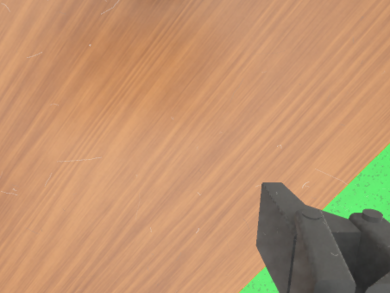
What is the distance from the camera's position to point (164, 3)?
199mm

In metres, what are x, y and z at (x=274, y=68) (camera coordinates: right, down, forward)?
(0.040, -0.040, 0.217)

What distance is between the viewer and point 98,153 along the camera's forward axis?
8.71 inches

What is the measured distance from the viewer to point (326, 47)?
217 mm

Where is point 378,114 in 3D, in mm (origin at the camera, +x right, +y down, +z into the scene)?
(95, -17, 233)

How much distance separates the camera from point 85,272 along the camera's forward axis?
0.25 metres

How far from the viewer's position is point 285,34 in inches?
8.33

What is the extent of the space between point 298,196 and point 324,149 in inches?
1.20

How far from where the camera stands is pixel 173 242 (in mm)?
247

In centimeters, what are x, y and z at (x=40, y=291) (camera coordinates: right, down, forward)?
(-9.7, 9.1, 24.9)

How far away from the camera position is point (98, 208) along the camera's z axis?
0.765 feet

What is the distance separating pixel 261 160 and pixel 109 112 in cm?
8.8

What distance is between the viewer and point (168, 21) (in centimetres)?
20.2

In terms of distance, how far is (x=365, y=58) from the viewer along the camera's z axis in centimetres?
22.1
